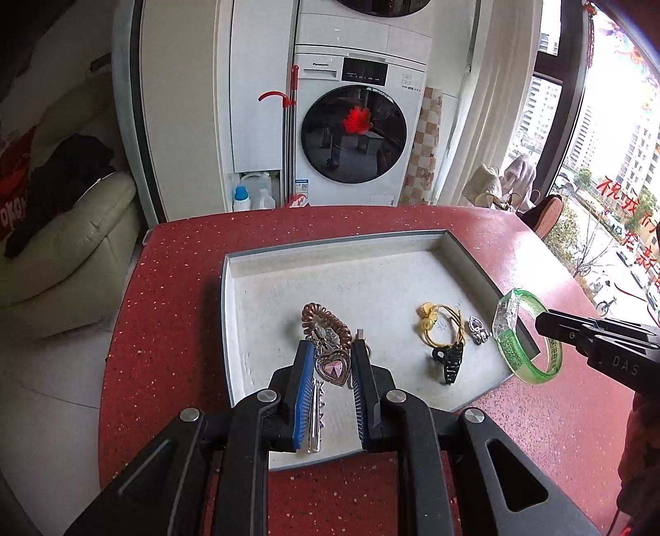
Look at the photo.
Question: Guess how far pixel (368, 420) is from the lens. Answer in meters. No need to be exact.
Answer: Approximately 0.07 meters.

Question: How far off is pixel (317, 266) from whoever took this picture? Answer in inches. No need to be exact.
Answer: Approximately 12 inches.

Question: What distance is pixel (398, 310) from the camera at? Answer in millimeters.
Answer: Approximately 265 millimeters.

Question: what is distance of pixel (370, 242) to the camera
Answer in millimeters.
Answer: Approximately 304 millimeters.

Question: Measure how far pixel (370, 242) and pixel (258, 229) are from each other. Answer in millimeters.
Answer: Approximately 161 millimeters.

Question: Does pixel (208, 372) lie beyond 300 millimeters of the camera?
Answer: No.

